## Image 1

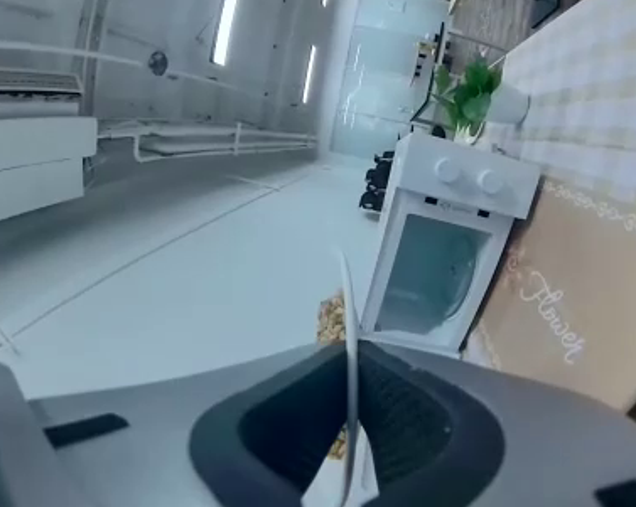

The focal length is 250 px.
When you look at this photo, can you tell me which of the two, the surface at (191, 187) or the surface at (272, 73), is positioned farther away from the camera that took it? the surface at (272, 73)
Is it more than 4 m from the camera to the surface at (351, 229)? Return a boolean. false
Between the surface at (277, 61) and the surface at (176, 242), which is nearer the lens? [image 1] the surface at (176, 242)
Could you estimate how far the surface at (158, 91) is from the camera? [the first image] 2.35 m
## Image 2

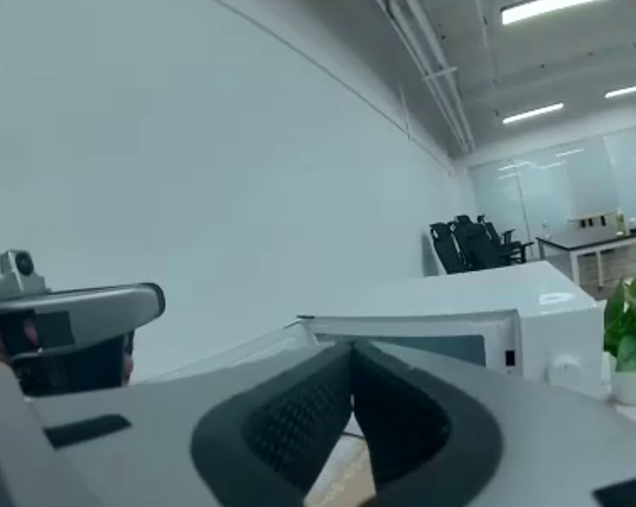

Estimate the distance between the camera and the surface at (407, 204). 1.97 m
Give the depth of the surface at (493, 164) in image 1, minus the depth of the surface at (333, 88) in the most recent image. -0.98 m
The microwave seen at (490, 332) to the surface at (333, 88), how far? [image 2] 1.50 m
